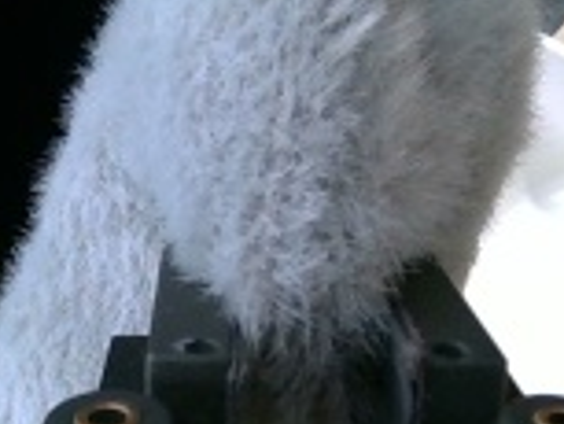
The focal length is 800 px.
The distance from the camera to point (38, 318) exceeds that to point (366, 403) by 3 centimeters.
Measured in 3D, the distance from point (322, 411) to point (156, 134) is 4 centimeters.
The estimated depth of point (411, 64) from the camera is 9 centimeters.
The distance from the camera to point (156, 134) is 10 centimeters.
